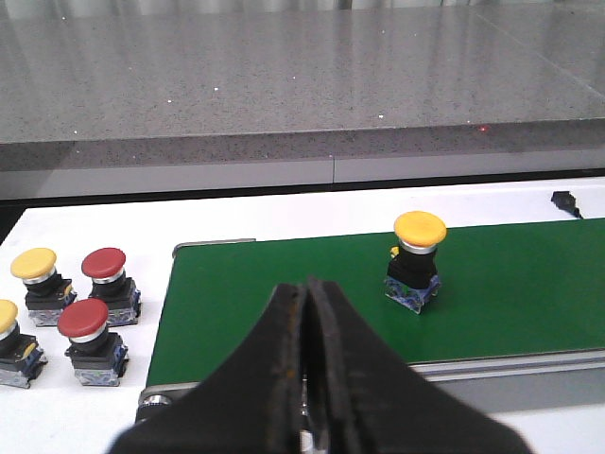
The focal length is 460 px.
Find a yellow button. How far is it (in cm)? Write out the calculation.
Location: (421, 229)
Opposite edges: (394, 228), (445, 228)
Span in the image = 445 - 394 = 51 px
Actual span ≈ 3.7 cm
Depth = focal length * actual span / span in the image = 460 * 3.7 / 51 = 33.4 cm
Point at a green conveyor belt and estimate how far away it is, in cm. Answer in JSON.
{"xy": [522, 292], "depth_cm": 38.6}
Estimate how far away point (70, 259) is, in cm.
53.9
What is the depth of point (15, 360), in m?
0.38
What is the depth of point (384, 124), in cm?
59.4
